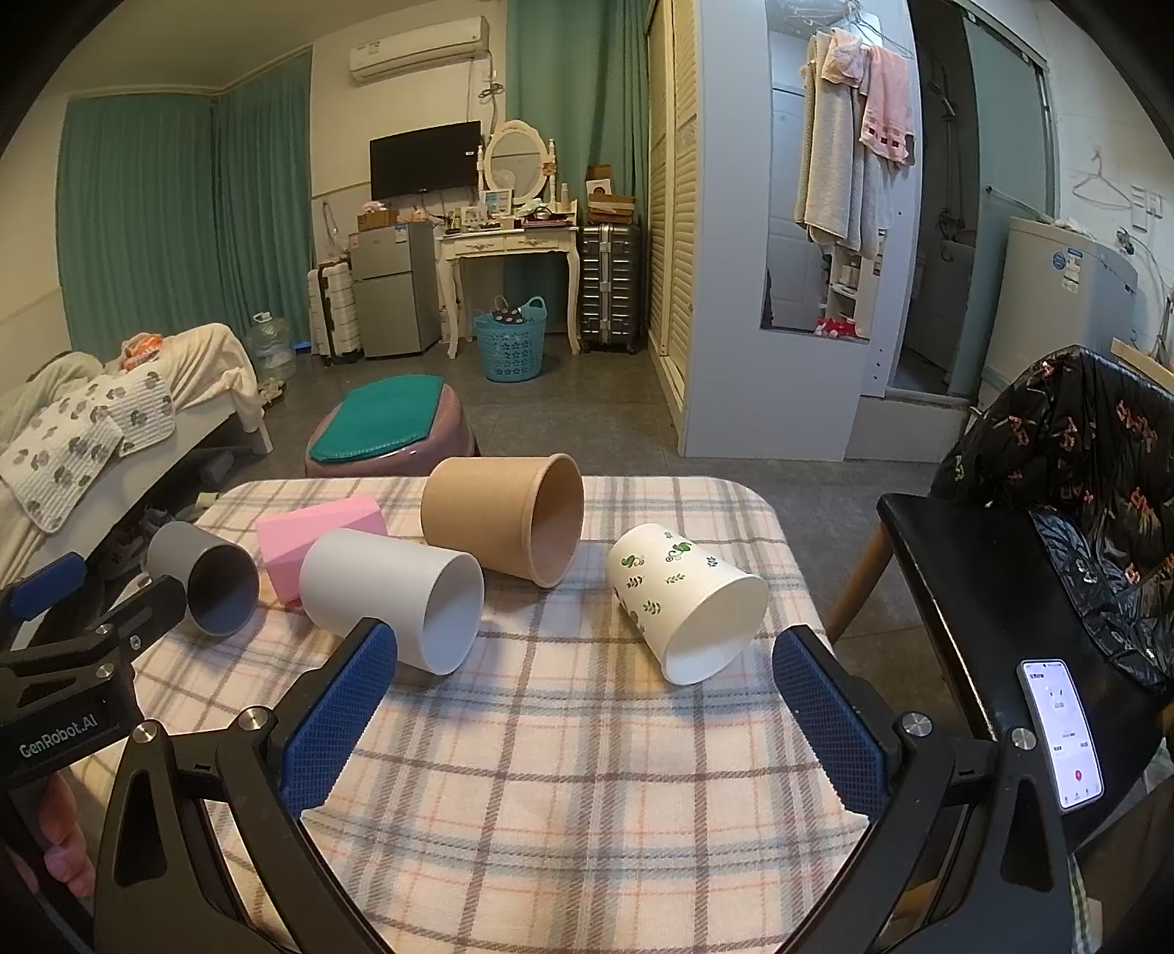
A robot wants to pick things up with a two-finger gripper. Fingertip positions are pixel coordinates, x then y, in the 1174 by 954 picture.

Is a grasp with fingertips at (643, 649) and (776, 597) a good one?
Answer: Yes

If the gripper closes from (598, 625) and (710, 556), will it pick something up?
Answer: Yes

